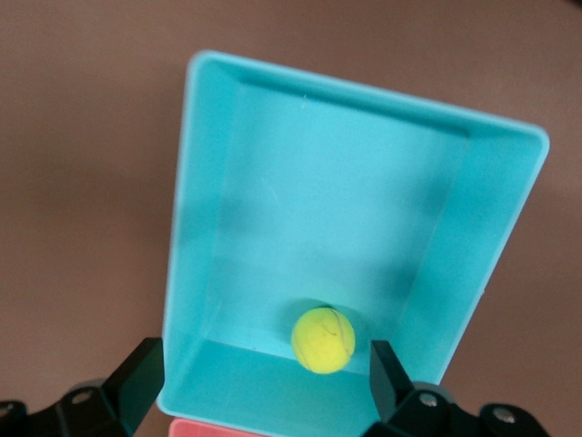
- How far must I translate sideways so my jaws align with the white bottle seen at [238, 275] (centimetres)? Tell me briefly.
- This photo doesn't show any white bottle.
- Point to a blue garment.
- No blue garment in view, so I can't say.
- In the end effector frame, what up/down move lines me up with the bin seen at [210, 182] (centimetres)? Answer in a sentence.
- In the end effector frame, the vertical misalignment between the approach axis and the bin seen at [210, 182] is 8cm up.
